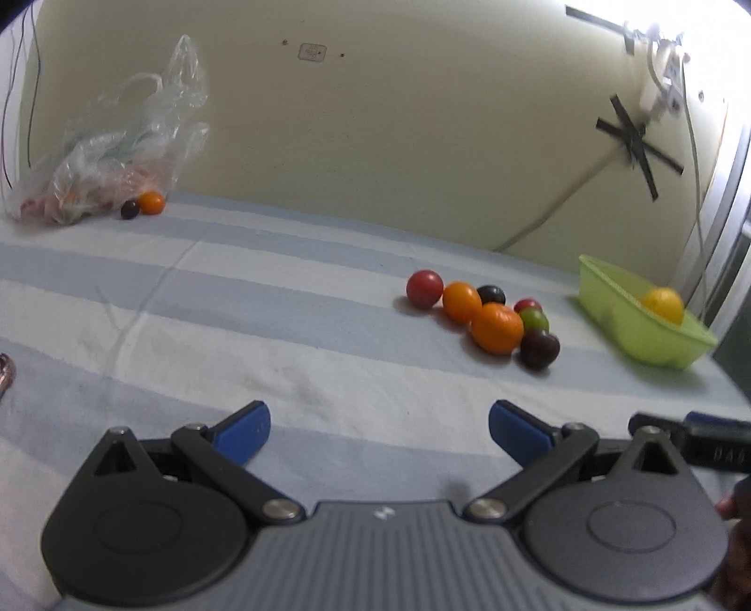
Input: Can you estimate how wide the red tomato at pixel (423, 285) actually is? I need it in mm.
Output: 30
Input: Depth estimate for the green basket, please. I need it in mm.
Output: 313
